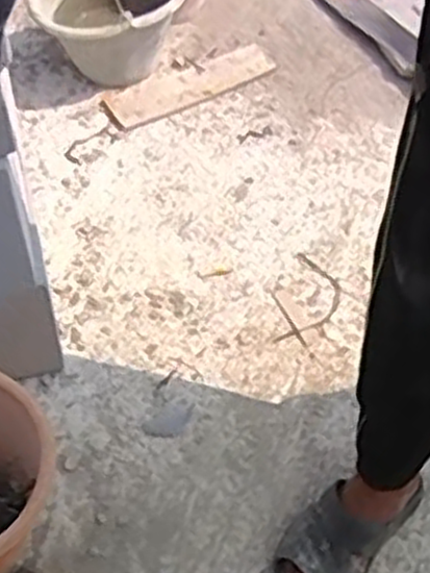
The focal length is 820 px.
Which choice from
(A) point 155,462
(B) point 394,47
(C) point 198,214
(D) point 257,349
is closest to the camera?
(A) point 155,462

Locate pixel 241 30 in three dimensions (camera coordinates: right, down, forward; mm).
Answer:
(51, -513, 1704)

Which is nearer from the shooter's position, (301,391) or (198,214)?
(301,391)

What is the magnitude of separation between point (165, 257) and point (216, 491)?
41.4 cm

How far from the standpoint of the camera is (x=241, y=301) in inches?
49.46

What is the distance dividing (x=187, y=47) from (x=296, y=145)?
0.338 meters

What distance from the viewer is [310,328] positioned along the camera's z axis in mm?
1223

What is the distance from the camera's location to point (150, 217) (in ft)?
4.495

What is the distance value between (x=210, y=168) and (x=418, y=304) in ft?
2.525

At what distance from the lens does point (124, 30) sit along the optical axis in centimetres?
142.9

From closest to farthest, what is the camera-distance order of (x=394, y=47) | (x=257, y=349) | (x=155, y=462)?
(x=155, y=462) → (x=257, y=349) → (x=394, y=47)

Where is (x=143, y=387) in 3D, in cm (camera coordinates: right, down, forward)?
(-10.3, 14.4, 115.6)

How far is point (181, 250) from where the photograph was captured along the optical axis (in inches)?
52.08

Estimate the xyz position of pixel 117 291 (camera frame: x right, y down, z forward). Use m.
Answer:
(-0.152, 0.008, 1.266)

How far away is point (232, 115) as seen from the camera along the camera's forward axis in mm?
1542

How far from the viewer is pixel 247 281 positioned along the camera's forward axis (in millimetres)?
1282

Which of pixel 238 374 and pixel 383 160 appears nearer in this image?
pixel 238 374

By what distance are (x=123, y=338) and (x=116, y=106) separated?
20.11 inches

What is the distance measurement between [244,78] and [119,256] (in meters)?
0.501

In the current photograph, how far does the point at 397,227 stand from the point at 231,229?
0.638 metres

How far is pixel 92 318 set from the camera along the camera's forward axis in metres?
1.231

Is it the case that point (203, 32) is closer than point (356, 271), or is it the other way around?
point (356, 271)

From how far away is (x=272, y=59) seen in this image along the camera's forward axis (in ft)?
5.345
